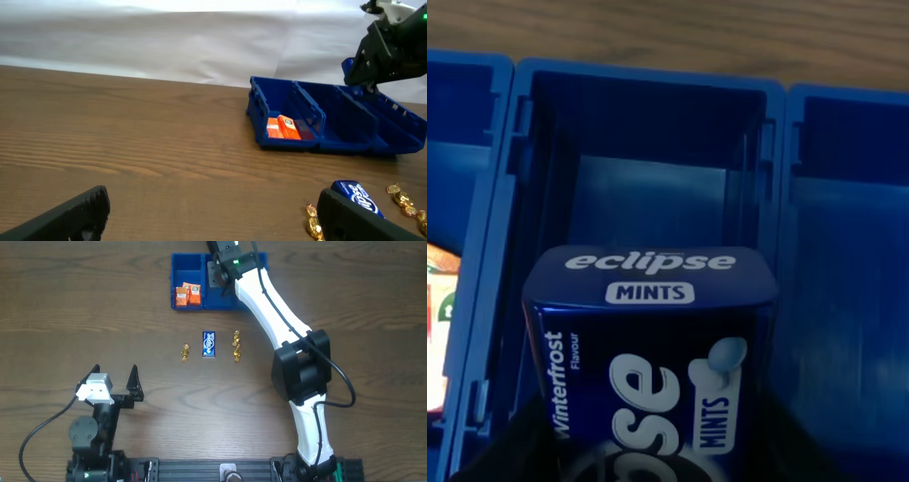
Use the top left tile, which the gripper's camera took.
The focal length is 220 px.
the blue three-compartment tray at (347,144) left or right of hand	Right
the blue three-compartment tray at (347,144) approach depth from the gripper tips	27 centimeters
